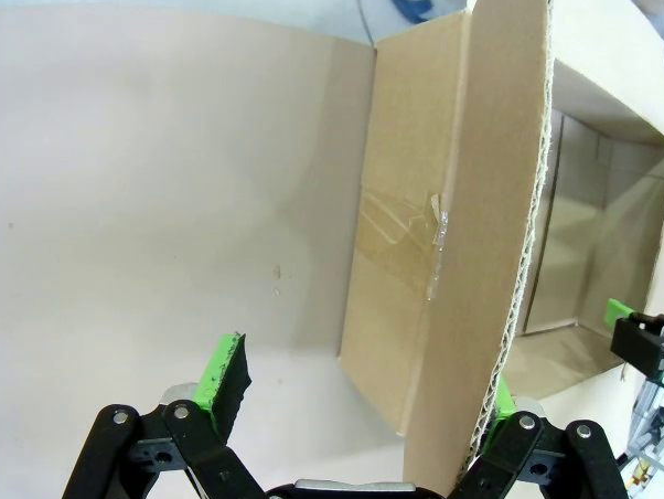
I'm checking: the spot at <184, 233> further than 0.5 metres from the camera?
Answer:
no
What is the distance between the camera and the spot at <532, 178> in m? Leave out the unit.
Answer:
0.107
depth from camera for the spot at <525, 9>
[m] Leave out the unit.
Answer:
0.095
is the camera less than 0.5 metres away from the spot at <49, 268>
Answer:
yes
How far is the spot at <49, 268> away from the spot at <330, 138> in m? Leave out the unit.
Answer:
0.213
